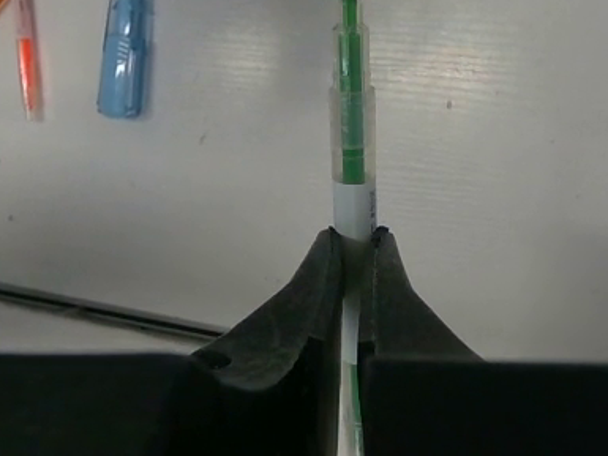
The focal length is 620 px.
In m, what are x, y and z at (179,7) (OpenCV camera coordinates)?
(-0.072, -0.128, 0.358)

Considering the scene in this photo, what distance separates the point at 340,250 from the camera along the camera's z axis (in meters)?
0.132

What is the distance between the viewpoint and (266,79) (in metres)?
0.341

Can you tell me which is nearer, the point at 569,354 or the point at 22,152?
the point at 569,354

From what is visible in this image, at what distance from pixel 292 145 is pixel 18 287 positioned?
228 millimetres

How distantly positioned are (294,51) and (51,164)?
18.6cm

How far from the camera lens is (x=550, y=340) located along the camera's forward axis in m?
0.295

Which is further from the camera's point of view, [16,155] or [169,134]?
[16,155]

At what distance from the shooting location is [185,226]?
37.8 centimetres

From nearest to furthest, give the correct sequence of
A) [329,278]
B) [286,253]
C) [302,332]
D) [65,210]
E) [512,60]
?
[302,332]
[329,278]
[512,60]
[286,253]
[65,210]

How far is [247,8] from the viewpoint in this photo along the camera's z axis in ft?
1.113

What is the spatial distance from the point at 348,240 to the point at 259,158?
0.218m

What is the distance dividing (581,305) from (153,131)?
0.257m

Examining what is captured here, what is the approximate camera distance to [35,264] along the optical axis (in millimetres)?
435

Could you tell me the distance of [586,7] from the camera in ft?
0.865

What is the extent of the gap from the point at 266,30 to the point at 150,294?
17.5cm

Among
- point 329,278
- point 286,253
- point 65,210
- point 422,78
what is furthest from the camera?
point 65,210

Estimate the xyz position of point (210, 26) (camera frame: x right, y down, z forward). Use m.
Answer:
(-0.053, -0.115, 0.351)

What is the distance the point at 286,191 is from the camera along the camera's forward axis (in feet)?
1.134

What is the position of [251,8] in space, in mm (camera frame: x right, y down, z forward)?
(-29, -121, 338)

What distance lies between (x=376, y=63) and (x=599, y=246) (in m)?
0.142

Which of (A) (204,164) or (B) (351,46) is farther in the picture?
(A) (204,164)

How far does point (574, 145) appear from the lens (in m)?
0.276
